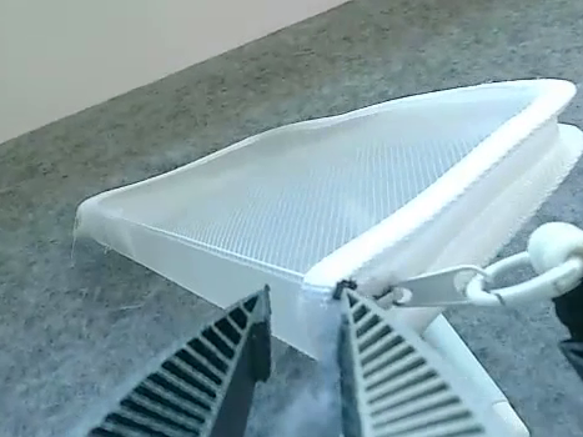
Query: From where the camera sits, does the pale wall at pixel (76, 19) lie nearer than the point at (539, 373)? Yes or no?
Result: No
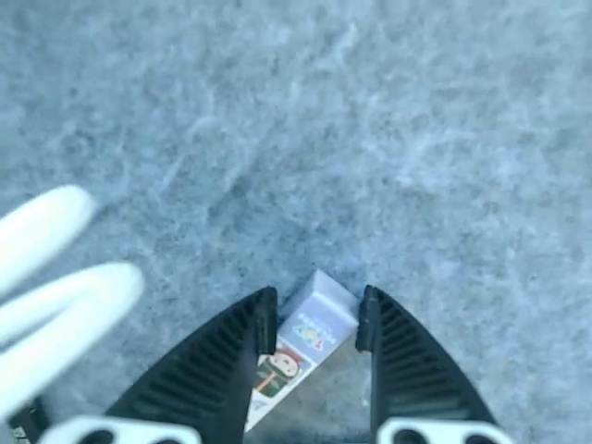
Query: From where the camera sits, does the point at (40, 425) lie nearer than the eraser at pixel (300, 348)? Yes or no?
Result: No
